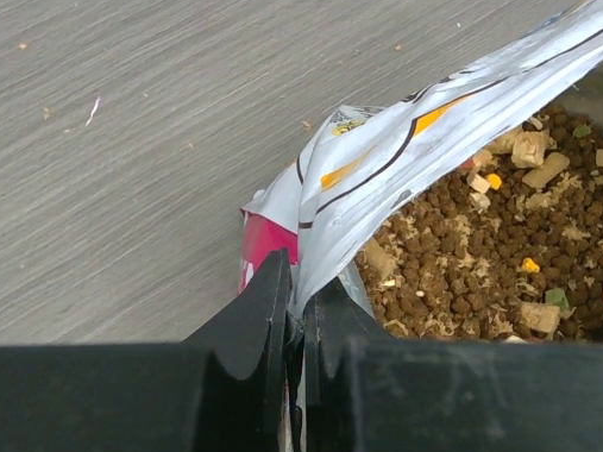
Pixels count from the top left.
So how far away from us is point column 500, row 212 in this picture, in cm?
About 40.4 centimetres from the camera.

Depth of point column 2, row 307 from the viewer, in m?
Roughly 0.368 metres from the viewpoint.

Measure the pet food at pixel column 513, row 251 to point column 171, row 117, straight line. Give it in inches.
Somewhere around 11.2 inches.

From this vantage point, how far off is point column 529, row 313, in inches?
Its depth is about 15.0 inches.

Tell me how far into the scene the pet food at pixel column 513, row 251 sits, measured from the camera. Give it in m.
About 0.395 metres from the camera.

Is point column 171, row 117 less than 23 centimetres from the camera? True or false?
false

